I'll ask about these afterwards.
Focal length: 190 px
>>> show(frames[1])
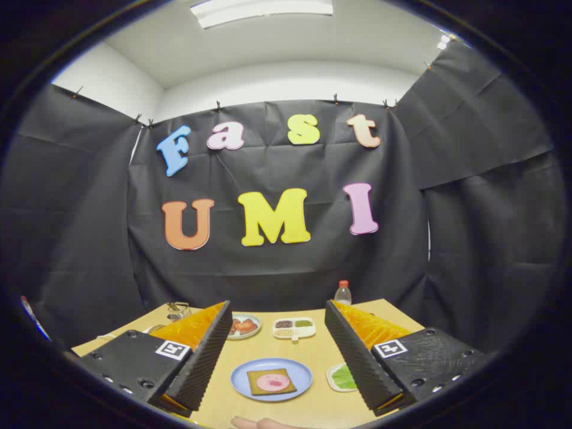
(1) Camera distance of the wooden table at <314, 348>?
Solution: Around 0.470 meters
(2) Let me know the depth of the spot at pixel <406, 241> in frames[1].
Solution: Around 0.903 meters
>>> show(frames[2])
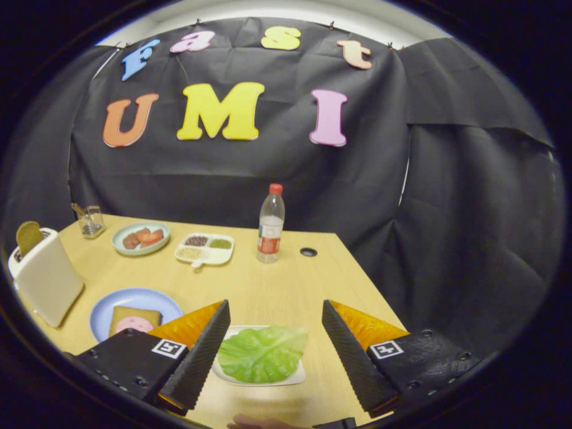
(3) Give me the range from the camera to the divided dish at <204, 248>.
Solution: Around 0.507 meters
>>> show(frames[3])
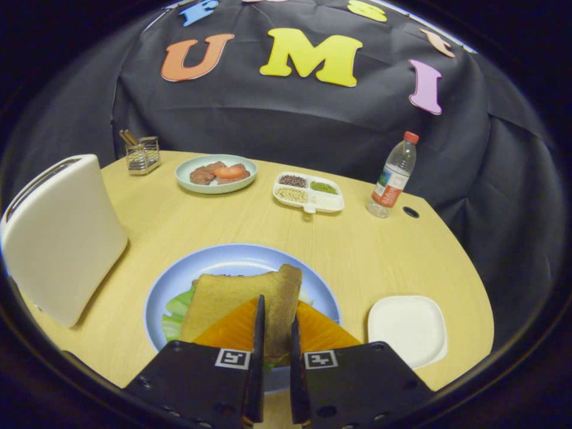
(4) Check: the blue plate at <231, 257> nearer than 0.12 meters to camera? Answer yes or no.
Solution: No
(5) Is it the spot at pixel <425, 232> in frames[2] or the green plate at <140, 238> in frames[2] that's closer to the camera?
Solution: The green plate at <140, 238> in frames[2]
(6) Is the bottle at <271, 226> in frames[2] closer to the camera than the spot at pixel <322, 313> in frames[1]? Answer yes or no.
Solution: Yes
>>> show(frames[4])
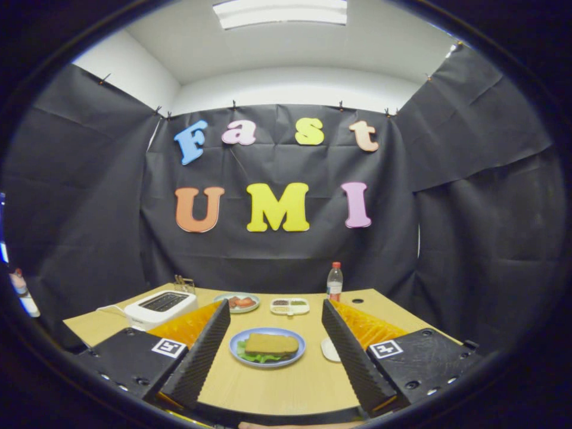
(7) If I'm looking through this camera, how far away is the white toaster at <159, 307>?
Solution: Around 0.314 meters
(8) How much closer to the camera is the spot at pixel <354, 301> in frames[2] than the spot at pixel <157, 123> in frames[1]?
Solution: 0.668 meters
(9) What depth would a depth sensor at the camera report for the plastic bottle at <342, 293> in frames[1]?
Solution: Around 0.588 meters
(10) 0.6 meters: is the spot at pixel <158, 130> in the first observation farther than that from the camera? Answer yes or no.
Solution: Yes
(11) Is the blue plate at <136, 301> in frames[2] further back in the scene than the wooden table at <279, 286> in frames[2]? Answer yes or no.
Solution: No
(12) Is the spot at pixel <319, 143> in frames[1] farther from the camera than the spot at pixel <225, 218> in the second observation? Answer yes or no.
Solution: Yes
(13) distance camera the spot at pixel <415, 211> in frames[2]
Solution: Around 0.725 meters
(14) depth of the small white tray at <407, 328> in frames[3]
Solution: Around 0.177 meters
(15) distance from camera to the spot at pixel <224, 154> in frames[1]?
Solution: Around 1.008 meters
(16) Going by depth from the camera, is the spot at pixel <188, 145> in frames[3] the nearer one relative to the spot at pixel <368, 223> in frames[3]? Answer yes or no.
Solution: No
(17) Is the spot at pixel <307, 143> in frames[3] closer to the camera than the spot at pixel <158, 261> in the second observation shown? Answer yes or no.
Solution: No
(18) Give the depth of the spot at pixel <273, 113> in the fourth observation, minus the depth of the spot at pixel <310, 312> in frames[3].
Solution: 1.068 meters
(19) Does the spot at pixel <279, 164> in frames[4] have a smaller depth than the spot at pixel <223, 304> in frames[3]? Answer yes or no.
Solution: No
